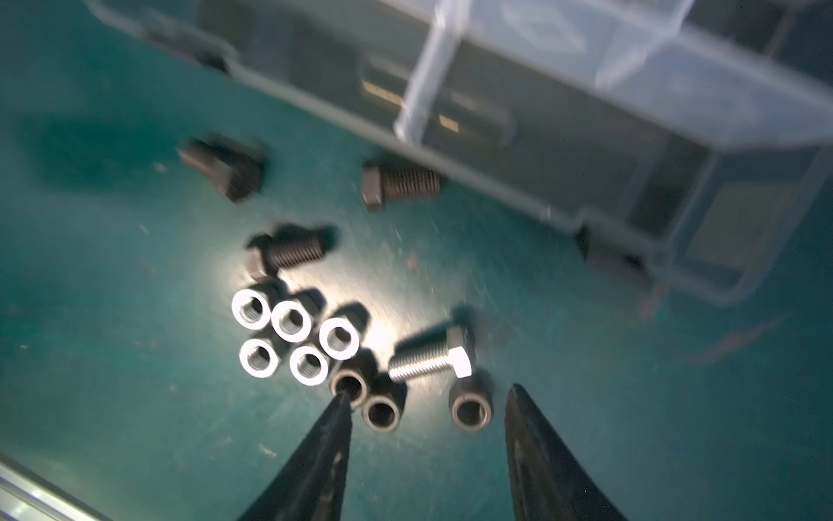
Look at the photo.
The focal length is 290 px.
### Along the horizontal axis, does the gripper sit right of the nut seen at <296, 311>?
yes

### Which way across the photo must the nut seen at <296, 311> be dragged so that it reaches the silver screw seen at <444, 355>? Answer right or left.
right

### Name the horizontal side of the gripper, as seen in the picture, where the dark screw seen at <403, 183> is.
left

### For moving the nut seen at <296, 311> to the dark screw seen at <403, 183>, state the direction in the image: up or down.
up

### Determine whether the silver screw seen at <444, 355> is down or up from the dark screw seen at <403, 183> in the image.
down

